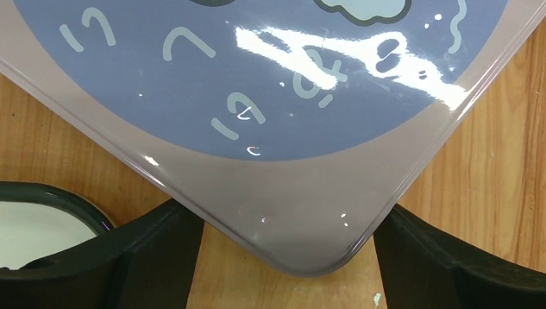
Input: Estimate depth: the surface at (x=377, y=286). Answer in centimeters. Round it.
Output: Approximately 18 cm
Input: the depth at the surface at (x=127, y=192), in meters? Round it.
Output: Approximately 0.17 m
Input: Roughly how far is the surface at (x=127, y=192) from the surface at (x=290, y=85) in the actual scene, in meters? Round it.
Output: Approximately 0.10 m
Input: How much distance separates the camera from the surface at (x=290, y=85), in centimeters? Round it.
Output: Approximately 11 cm
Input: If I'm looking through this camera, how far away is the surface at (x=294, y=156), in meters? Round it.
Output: Approximately 0.11 m
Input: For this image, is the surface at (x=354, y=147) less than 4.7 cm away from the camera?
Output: No
